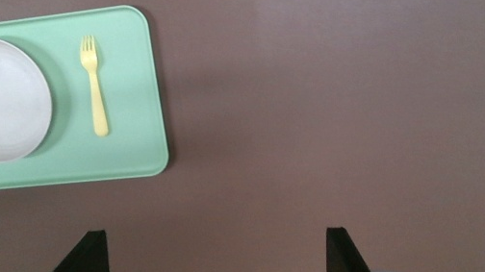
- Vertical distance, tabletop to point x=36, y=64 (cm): 2.3
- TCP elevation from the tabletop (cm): 40.8
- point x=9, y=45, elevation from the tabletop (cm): 2.9
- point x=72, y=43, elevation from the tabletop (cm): 0.0
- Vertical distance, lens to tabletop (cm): 55.7
